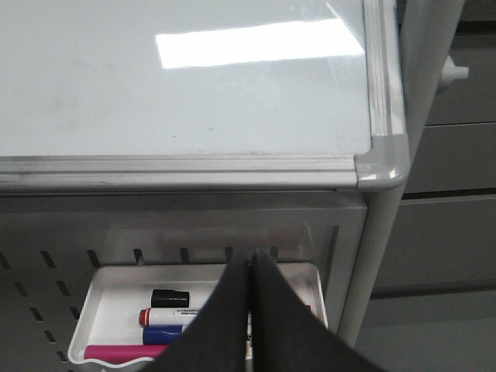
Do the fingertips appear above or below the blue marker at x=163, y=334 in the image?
above
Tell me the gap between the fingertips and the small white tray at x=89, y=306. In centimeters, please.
roughly 25.5 cm
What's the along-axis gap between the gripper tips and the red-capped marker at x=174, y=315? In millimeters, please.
roughly 166 mm
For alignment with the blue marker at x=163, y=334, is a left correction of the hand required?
yep
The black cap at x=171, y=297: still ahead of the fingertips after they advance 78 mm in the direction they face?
yep
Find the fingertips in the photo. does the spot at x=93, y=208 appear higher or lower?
higher
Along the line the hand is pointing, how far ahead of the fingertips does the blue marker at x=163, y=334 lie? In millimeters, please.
roughly 149 mm
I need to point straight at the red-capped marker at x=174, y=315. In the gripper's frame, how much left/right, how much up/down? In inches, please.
left 2.5 in / down 6.0 in
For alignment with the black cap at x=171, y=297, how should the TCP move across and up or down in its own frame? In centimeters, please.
left 6.8 cm / down 14.6 cm
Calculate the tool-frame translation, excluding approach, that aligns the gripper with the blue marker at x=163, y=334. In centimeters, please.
left 6.9 cm / down 15.8 cm
